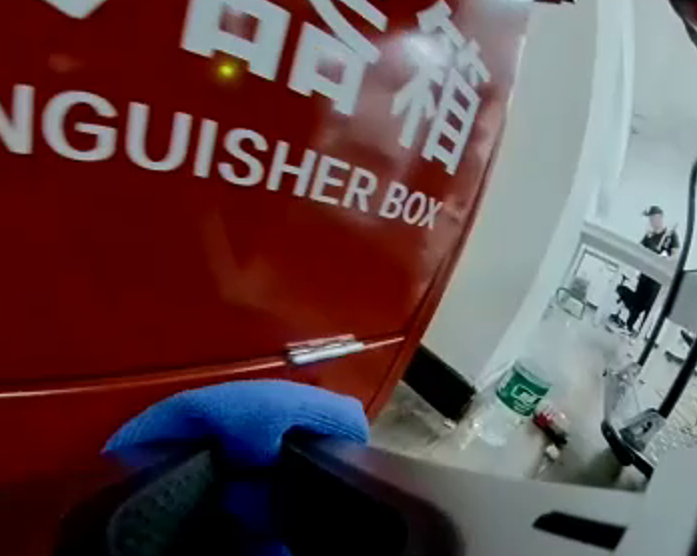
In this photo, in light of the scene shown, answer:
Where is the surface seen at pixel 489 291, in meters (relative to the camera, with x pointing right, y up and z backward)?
(0.289, -0.025, -0.630)

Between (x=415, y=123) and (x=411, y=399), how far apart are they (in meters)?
0.665

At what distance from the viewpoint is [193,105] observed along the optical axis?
45 mm

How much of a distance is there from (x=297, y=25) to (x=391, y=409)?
645mm

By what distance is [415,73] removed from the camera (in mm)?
79

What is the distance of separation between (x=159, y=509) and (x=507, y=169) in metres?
0.709

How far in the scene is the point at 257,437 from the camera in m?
0.083

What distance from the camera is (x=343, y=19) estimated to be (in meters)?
0.057

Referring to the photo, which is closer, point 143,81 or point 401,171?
point 143,81

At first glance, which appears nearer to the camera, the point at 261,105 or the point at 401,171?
the point at 261,105

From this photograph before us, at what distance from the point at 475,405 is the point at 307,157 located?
711mm

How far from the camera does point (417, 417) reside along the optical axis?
612 mm

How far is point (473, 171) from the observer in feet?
0.413

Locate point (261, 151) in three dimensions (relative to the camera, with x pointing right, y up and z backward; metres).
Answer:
(-0.017, 0.027, -0.059)

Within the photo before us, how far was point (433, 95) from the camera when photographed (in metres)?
0.088

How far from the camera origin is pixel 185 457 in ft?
0.210

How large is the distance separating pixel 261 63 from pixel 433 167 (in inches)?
2.77

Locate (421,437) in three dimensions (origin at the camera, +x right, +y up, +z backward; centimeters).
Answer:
(15.3, -30.1, -56.2)

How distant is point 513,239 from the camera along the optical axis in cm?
59.7

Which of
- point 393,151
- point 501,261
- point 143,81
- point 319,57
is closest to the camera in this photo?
point 143,81

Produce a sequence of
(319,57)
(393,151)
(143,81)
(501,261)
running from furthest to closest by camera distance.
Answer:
1. (501,261)
2. (393,151)
3. (319,57)
4. (143,81)

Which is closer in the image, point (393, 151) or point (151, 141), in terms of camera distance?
point (151, 141)

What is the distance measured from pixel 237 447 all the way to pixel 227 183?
3.02 inches
